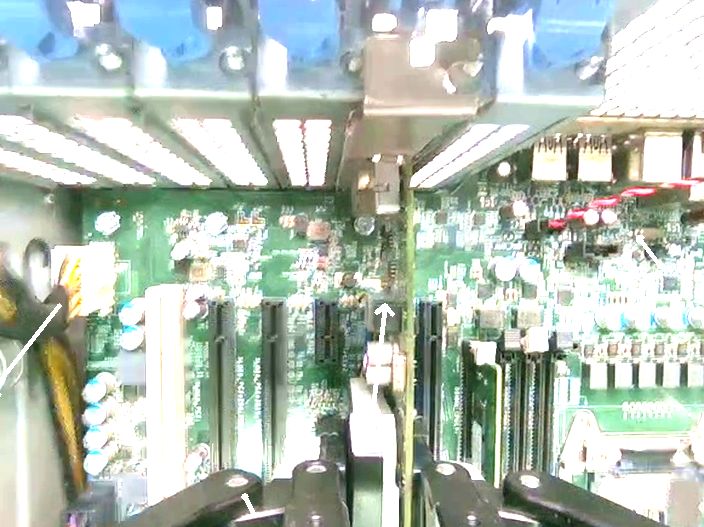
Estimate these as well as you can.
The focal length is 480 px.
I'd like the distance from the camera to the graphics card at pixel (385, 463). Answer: The graphics card at pixel (385, 463) has a depth from the camera of 11 centimetres.
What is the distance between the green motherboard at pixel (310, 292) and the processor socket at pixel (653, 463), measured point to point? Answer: The green motherboard at pixel (310, 292) and the processor socket at pixel (653, 463) sit about 16 centimetres from each other.
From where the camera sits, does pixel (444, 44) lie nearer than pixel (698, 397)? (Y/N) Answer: Y
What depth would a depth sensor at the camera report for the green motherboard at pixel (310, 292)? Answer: The depth of the green motherboard at pixel (310, 292) is 19 centimetres.
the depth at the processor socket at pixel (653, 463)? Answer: From the viewpoint of this photo, the processor socket at pixel (653, 463) is 20 centimetres away.
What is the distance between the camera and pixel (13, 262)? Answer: From the lens, pixel (13, 262) is about 15 centimetres away.
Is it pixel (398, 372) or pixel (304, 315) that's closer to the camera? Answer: Of pixel (304, 315) and pixel (398, 372), the one nearer the lens is pixel (398, 372).
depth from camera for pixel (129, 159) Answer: Pixel (129, 159) is at a depth of 13 centimetres.
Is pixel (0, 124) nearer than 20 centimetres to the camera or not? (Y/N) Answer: Y
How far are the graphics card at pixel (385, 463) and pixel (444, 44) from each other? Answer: A straight line from the graphics card at pixel (385, 463) to pixel (444, 44) would be 9 centimetres long.
